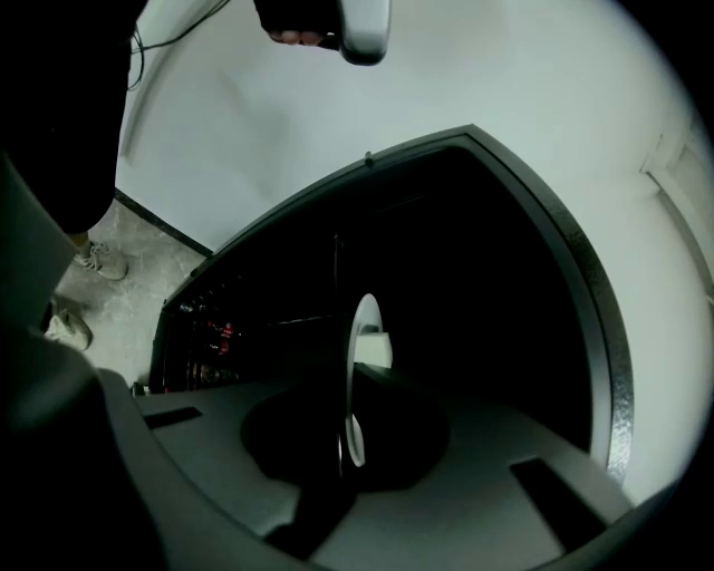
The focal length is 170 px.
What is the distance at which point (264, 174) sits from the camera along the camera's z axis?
1.379 ft

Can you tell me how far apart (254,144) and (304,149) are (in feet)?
0.458

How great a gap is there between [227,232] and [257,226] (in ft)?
1.955

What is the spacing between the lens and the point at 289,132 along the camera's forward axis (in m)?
0.330

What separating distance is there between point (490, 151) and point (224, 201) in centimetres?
71.1

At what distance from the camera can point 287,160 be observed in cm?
39.4

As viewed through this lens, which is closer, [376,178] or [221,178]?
[376,178]

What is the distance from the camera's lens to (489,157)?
0.085 meters

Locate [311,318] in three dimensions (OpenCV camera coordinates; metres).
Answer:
(-0.132, 0.103, 0.479)

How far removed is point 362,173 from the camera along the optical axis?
0.445 ft

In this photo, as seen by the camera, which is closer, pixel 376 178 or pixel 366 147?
pixel 376 178

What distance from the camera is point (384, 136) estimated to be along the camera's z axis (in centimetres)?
35.8

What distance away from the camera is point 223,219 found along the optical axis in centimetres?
53.3

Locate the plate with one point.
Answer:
[366, 316]

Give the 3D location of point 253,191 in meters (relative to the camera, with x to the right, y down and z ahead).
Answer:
(-0.336, -0.301, 0.461)

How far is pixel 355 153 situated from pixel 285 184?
0.232 meters

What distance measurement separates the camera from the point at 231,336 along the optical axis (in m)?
0.517
